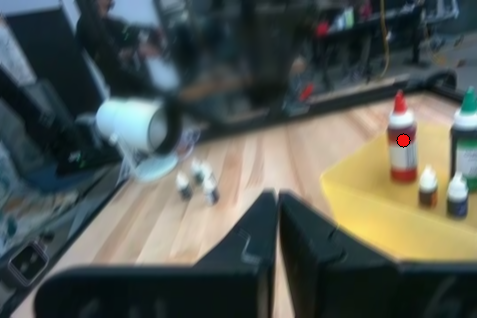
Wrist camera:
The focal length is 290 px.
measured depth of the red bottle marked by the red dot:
36 centimeters.
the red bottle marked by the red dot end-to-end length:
12 centimeters.
